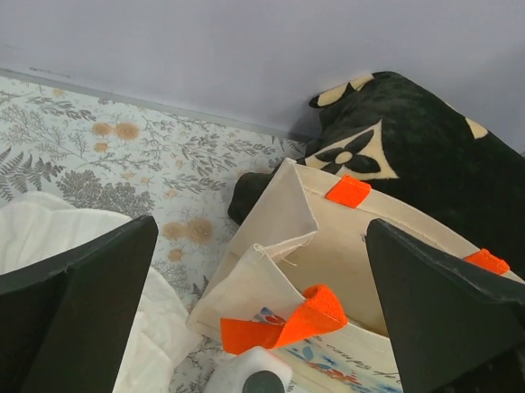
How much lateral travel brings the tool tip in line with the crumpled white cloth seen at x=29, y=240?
27.7cm to the left.

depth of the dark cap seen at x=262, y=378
30.0cm.

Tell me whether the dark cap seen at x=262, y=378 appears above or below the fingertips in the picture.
Below.

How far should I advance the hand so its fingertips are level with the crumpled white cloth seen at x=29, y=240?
13.0cm.

